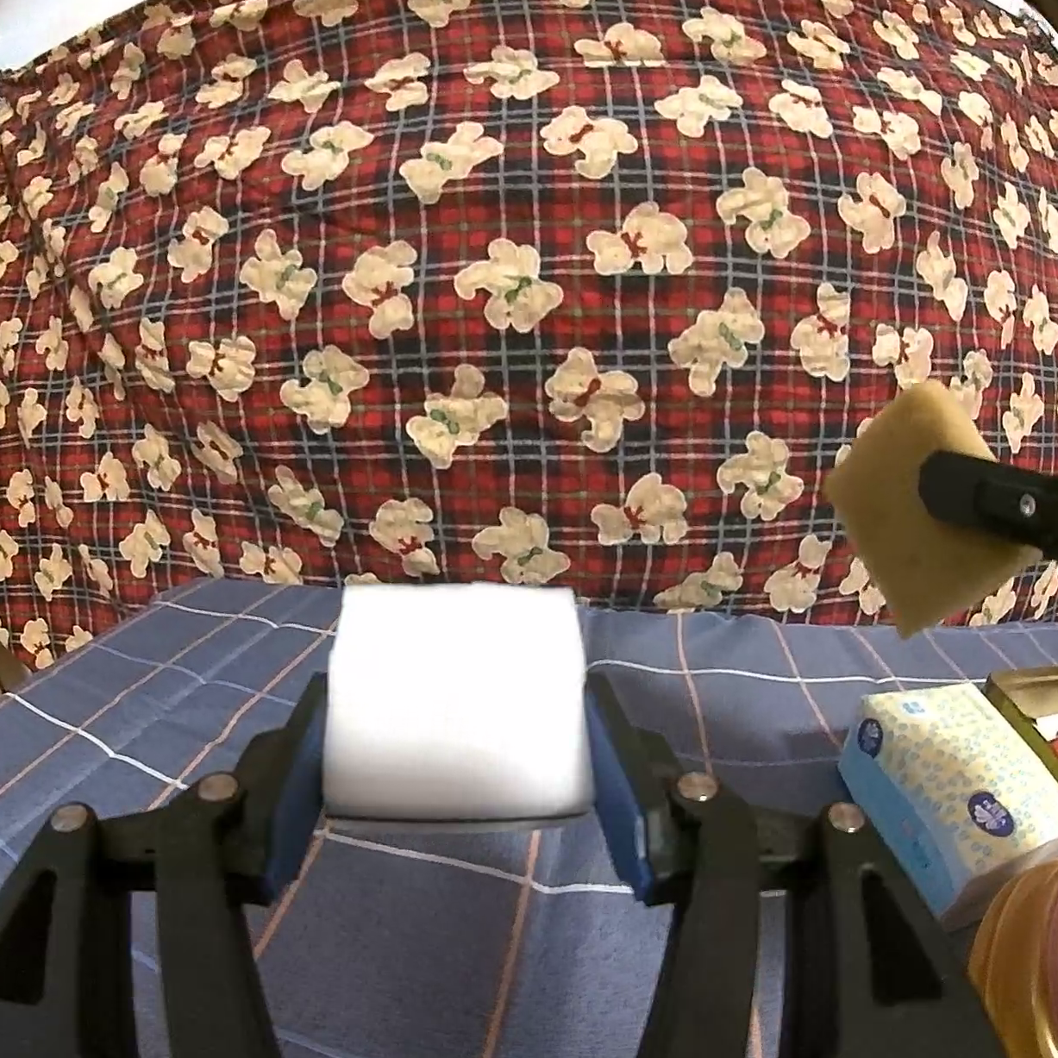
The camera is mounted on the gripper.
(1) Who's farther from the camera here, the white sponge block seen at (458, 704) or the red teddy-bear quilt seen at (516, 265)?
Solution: The red teddy-bear quilt
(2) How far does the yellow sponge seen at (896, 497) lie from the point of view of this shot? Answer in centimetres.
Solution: 11.6 centimetres
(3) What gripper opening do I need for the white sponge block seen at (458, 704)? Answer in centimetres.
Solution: 5.3 centimetres
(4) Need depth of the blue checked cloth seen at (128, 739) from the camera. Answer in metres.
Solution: 0.252 metres
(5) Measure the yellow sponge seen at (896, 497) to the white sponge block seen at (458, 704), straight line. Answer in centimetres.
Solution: 13.9 centimetres
